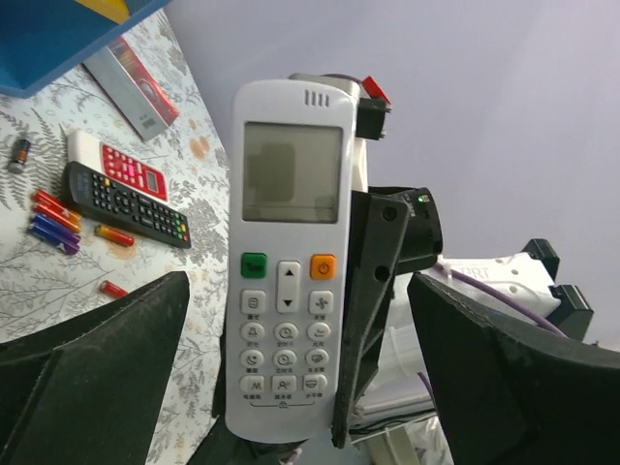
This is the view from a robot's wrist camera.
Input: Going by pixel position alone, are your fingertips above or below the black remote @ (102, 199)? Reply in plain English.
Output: In the image, the fingertips are below the black remote @ (102, 199).
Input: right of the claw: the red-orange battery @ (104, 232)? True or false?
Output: False.
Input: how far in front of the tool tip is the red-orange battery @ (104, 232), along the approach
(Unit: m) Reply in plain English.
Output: About 0.163 m along the axis.
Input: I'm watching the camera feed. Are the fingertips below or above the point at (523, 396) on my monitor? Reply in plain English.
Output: The fingertips appear above the point at (523, 396) in the photo.
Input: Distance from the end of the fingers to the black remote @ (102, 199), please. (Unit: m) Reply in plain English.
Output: The black remote @ (102, 199) is 0.299 m away.
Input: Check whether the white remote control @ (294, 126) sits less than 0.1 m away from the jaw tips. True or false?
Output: True.
